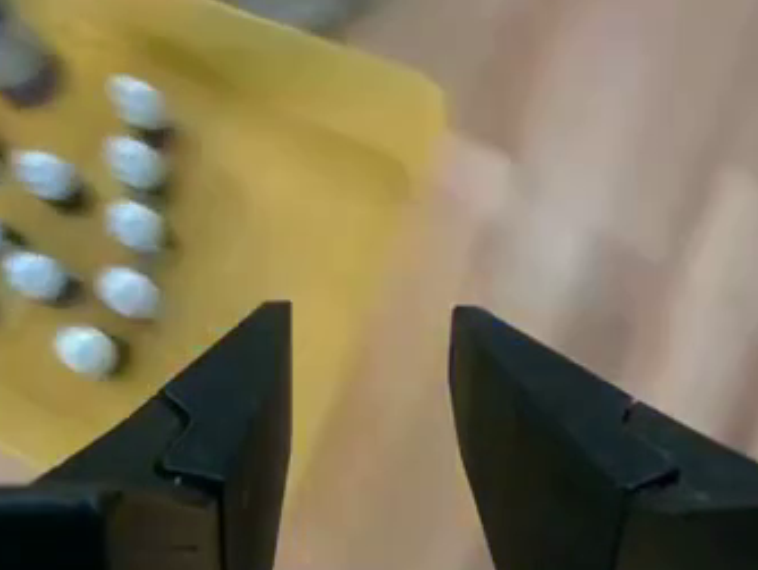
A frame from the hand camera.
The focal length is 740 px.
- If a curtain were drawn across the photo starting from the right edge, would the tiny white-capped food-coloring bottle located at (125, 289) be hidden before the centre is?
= no
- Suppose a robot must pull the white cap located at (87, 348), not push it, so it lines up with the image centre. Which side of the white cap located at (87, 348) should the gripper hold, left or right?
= right
